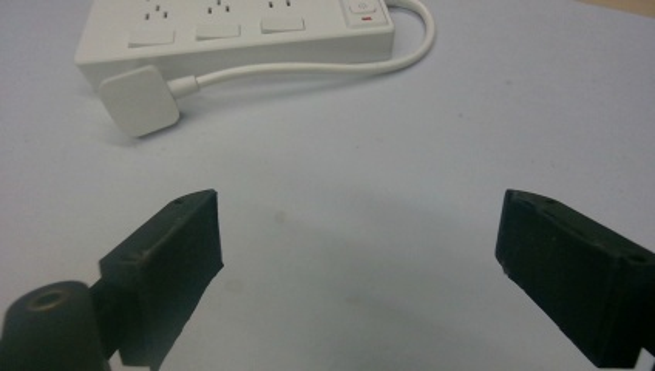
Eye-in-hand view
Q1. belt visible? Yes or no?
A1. no

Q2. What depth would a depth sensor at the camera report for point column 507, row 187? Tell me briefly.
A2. Approximately 19.2 centimetres.

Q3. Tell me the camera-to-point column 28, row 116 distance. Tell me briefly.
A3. Somewhere near 22.5 centimetres.

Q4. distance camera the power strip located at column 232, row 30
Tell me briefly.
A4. Somewhere near 23.7 centimetres.

